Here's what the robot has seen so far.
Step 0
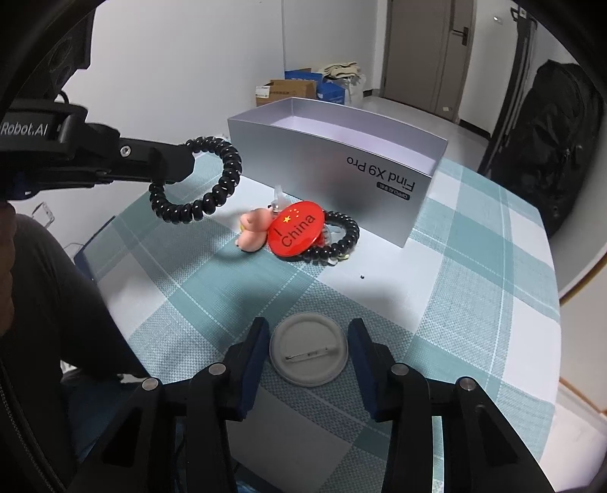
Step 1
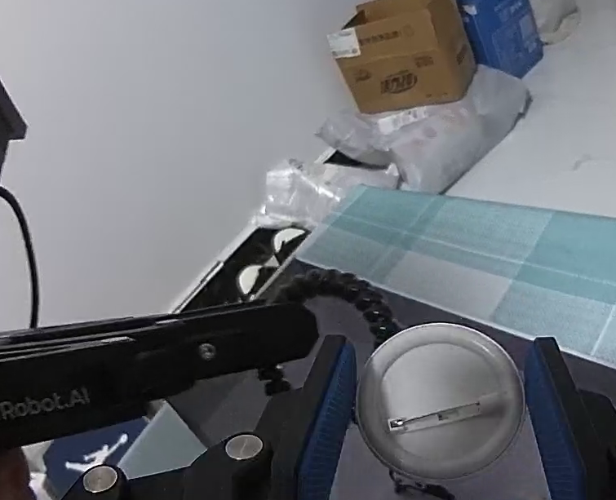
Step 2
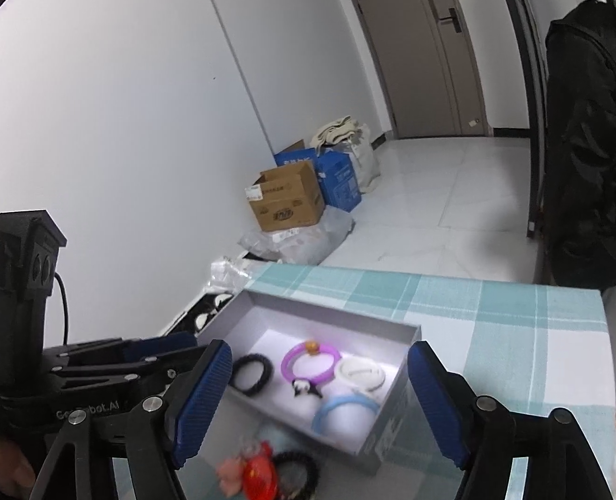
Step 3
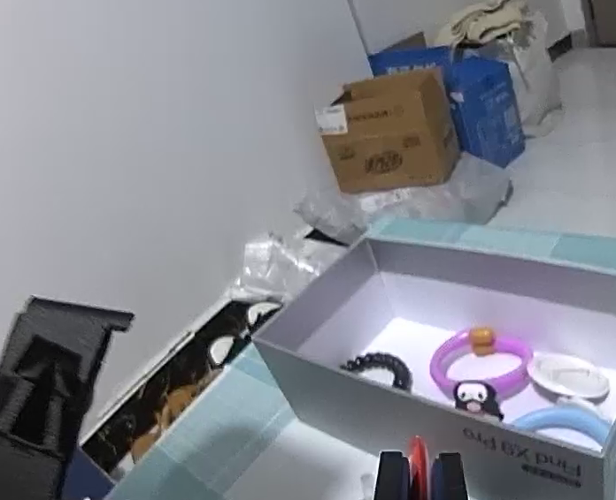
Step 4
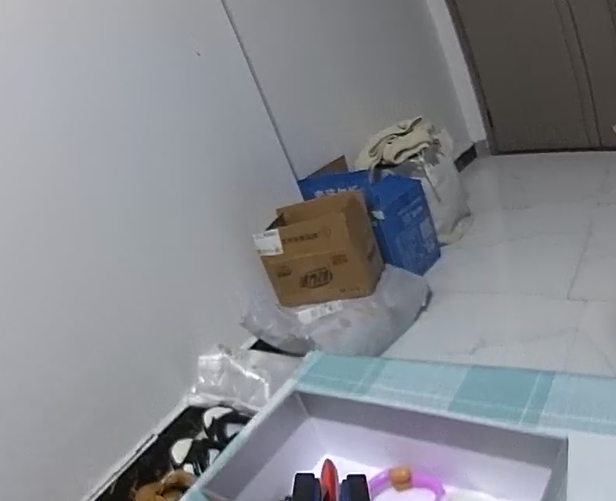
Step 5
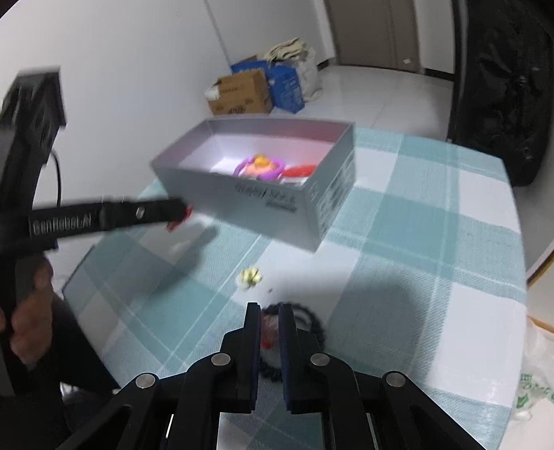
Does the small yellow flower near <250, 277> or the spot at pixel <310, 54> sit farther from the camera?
The spot at pixel <310, 54>.
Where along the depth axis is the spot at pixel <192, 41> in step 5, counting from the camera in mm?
Approx. 909 mm.
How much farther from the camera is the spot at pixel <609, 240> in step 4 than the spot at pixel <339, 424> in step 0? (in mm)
1171 mm.
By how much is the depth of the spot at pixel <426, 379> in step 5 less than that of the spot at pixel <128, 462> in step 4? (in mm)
883 mm.
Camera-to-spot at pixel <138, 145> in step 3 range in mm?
Approx. 1024 mm.
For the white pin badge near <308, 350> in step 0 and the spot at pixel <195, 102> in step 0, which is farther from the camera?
The spot at pixel <195, 102> in step 0.
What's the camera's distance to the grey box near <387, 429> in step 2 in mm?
Approx. 151 mm.
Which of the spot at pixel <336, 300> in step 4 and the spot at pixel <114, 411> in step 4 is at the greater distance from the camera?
The spot at pixel <336, 300> in step 4.
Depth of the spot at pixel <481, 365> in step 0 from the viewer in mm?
Approx. 107 mm.
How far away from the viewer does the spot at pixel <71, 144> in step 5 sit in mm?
Approx. 646 mm.
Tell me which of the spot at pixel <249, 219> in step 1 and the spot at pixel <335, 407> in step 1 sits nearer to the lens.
The spot at pixel <335, 407> in step 1.
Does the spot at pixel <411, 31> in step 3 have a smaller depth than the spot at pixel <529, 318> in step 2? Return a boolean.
False
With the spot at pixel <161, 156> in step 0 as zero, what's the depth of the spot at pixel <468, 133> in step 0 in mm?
Approx. 1454 mm.
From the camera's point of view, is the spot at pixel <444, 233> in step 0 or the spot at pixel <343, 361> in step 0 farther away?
The spot at pixel <444, 233> in step 0.
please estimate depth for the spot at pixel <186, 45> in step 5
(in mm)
Approx. 896 mm.
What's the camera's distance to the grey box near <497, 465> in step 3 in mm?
Approx. 183 mm.
